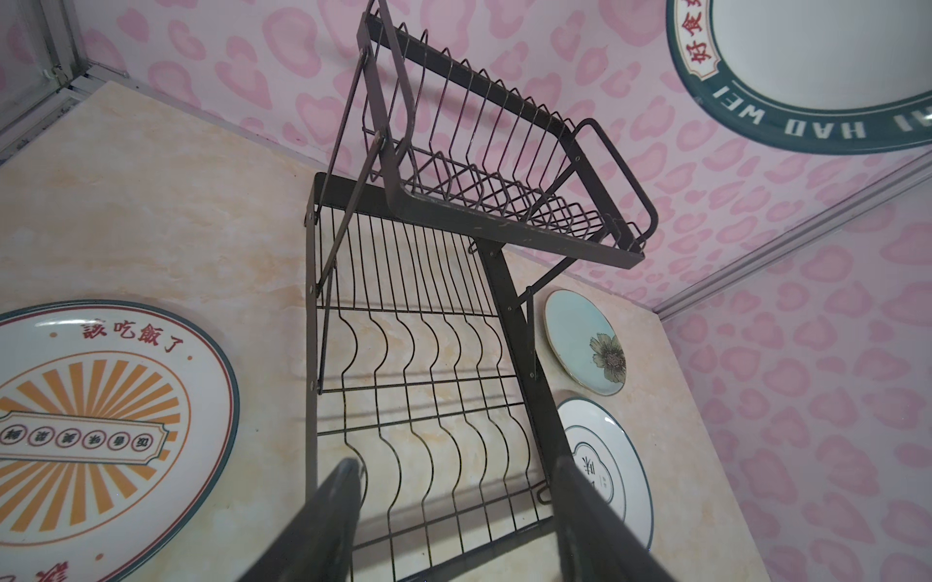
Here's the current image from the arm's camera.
- Give the straight-line distance between the black dish rack located at <432, 398> and the tool tip. In mm, please. Leave out the unit.
= 315
- What horizontal-and-vertical displacement aligns the gripper with the navy lettered-rim plate located at <813, 81>? In mm, please.
= 215 right / 105 up
- distance camera the navy lettered-rim plate located at <813, 81>
In mm, please. Leave out the unit.
= 195
